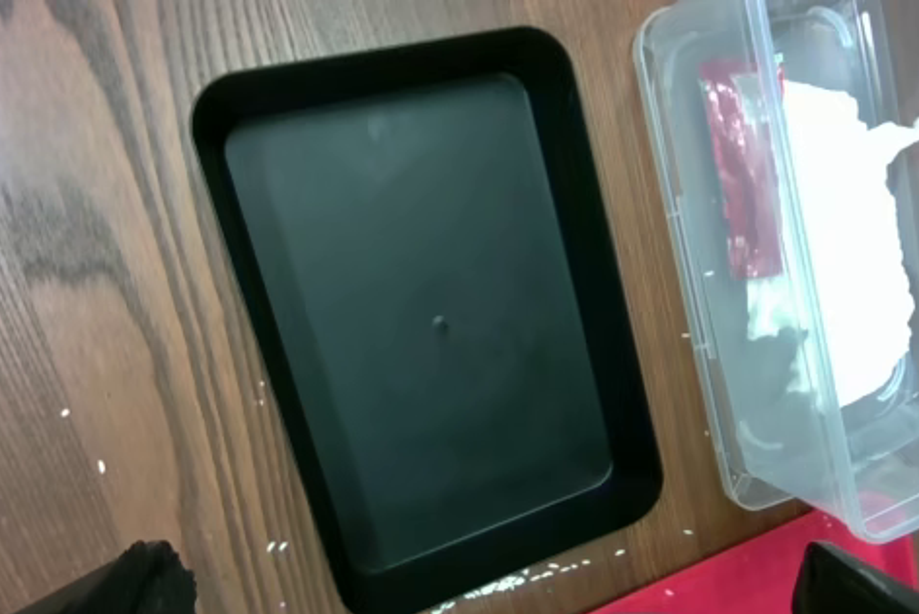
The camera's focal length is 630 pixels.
Poking the red wrapper so it moves away from the image's vertical centre line: left or right side?

Left

After spinning the image a half circle, would the red wrapper lie right or left of centre?

Left

